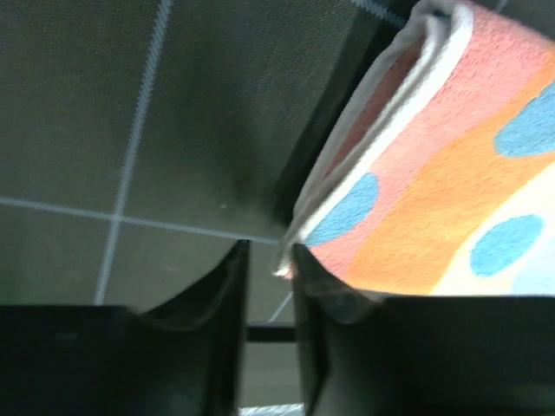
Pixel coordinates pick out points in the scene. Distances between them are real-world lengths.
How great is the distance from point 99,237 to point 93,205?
1.8 cm

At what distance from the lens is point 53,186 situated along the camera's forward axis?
12.6 cm

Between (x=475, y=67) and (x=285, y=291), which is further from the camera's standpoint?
(x=285, y=291)

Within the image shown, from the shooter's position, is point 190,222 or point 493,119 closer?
point 493,119

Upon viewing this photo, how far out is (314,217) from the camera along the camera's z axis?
0.140 meters

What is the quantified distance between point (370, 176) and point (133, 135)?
0.090 m

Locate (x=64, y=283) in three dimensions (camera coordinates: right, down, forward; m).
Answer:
(-0.101, 0.035, 0.160)

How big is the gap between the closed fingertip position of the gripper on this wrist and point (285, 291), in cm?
6.5

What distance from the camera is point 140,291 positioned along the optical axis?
6.90 inches

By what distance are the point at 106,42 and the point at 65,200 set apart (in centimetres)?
6.4

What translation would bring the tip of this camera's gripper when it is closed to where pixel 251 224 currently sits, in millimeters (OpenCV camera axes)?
(-10, -11, 13)

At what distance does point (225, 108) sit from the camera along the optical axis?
122mm

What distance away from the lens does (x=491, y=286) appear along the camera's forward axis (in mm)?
217

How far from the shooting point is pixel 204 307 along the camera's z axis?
8.1 cm

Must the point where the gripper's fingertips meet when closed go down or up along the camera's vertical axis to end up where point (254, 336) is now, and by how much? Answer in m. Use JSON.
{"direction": "down", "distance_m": 0.069}

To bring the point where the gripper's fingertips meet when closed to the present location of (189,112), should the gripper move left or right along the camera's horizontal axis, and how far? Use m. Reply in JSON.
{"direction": "left", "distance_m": 0.028}

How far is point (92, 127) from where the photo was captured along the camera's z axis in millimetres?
116

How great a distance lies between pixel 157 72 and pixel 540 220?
20.1 centimetres

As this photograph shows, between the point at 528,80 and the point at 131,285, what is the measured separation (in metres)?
0.189

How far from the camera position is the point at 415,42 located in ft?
0.347

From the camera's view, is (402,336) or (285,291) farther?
(285,291)

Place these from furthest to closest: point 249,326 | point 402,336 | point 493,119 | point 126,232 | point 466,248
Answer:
point 249,326, point 466,248, point 126,232, point 493,119, point 402,336

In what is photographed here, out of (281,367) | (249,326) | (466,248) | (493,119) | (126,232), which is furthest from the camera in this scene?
(281,367)

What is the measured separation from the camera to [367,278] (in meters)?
0.175

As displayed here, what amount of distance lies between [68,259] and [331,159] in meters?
0.123

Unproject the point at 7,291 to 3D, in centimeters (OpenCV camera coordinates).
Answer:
(-12.5, 3.8, 15.5)

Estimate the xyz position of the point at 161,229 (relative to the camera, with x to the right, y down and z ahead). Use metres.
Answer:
(-0.052, 0.009, 0.152)
